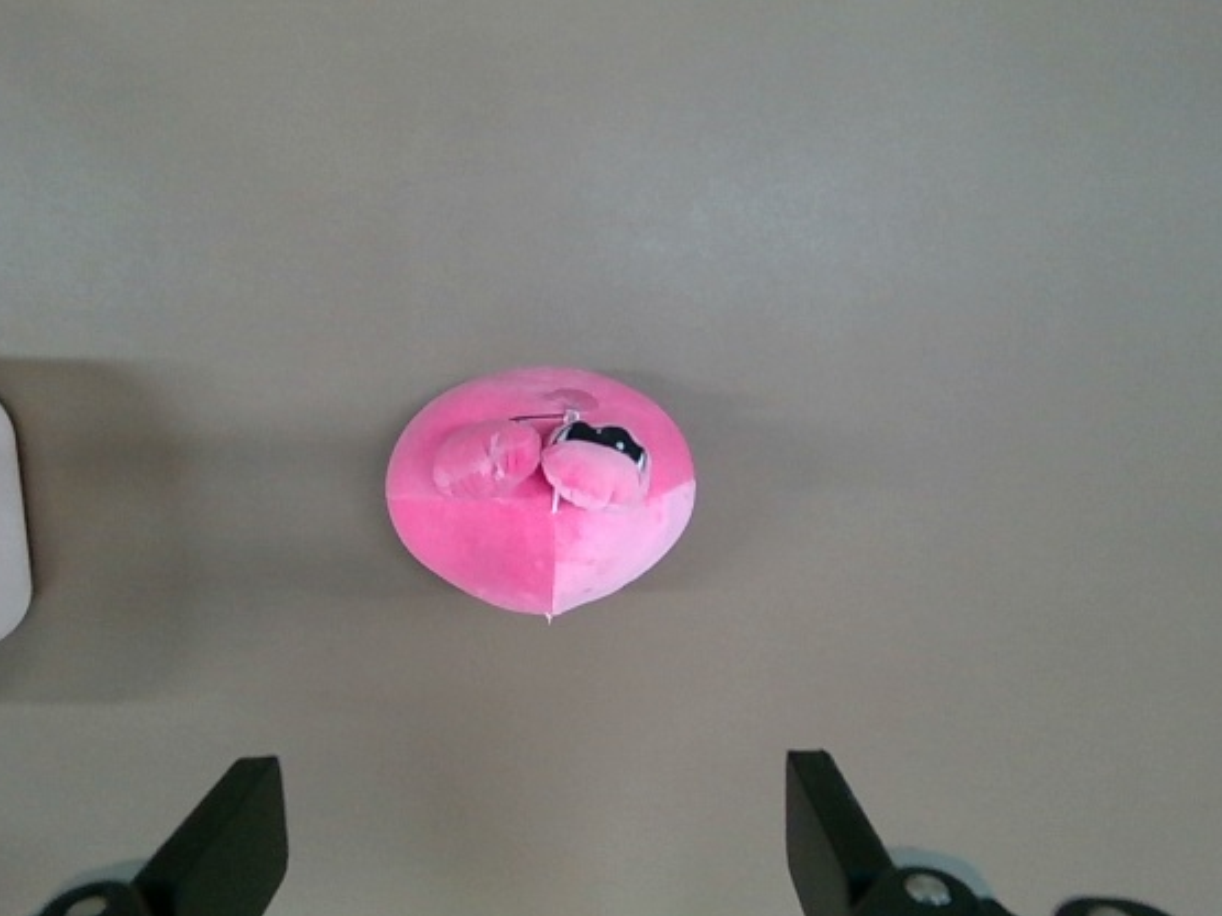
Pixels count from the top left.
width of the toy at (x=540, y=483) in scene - 18 centimeters
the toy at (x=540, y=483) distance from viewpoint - 44 centimeters
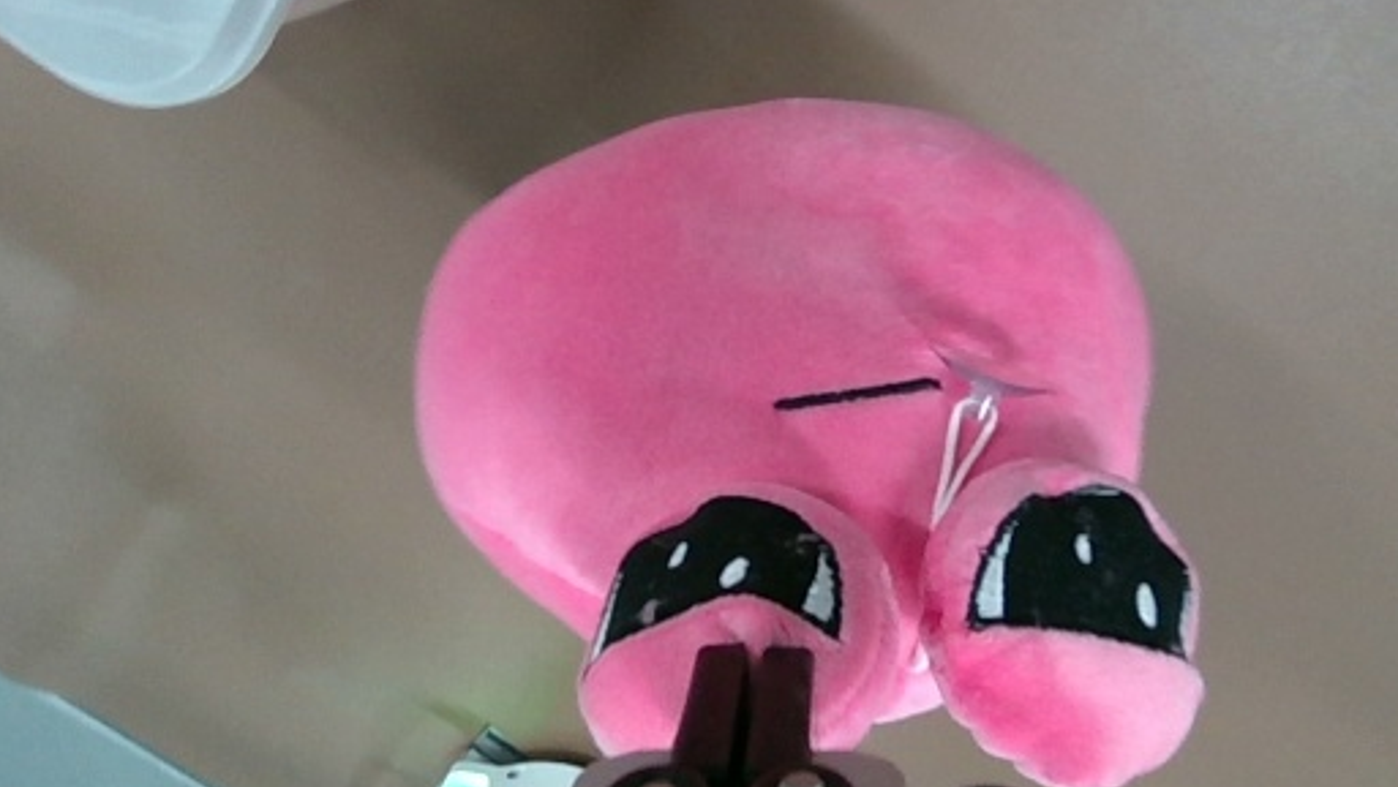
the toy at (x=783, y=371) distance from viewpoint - 22 centimeters
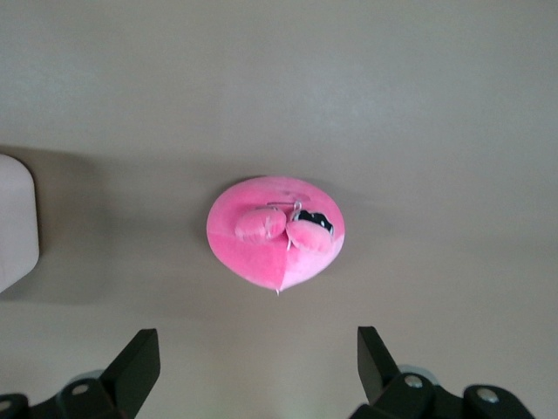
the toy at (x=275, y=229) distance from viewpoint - 36 centimeters
